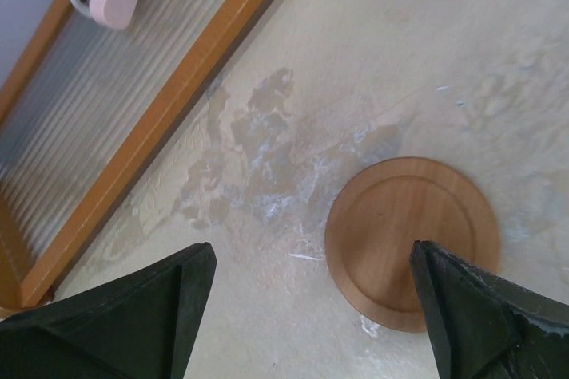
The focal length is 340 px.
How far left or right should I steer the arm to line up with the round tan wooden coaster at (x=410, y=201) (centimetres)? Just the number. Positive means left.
-4.9
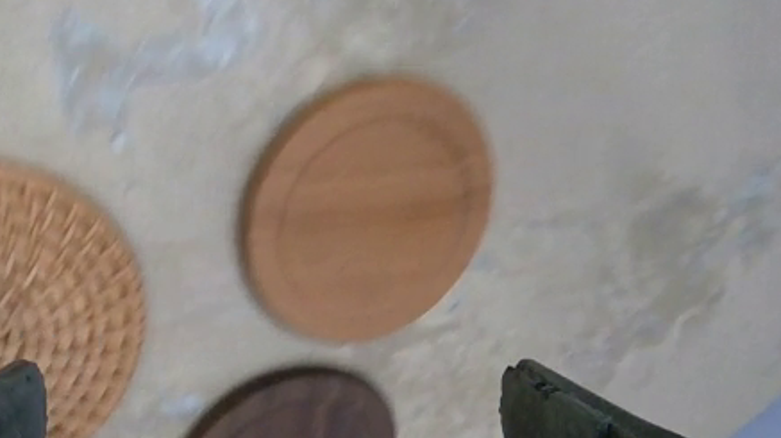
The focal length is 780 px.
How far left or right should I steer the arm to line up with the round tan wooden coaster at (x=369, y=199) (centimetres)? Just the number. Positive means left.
-3.0
